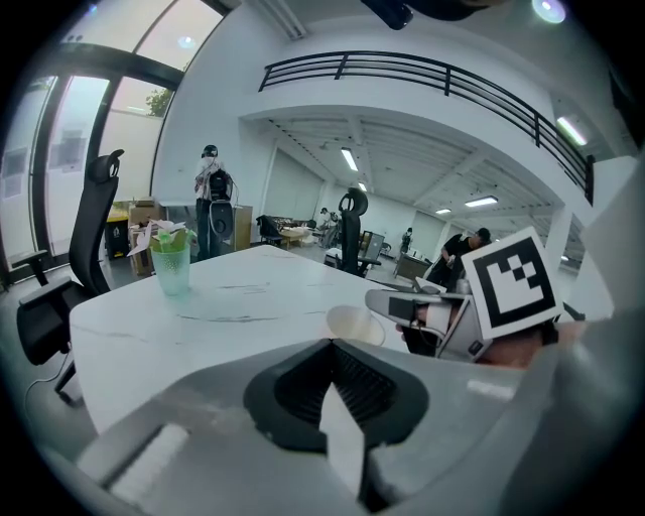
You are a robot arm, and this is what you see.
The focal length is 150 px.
Taking the surface at 254,233 as the closer one, how much farther is the surface at 385,202?
A) 0.68 metres
B) 1.05 metres
C) 1.61 metres
Answer: C
As seen in the photo, which lies farther from the camera: the surface at 287,165 or the surface at 236,227?
A) the surface at 287,165
B) the surface at 236,227
Answer: A
depth from camera for the surface at 422,327
A) 0.07 metres
B) 0.02 metres
C) 0.03 metres
D) 0.13 metres
Answer: D
Work out how far the surface at 254,233 is from the surface at 287,165.
A) 0.84 metres
B) 1.31 metres
C) 3.18 metres
D) 2.05 metres
Answer: D
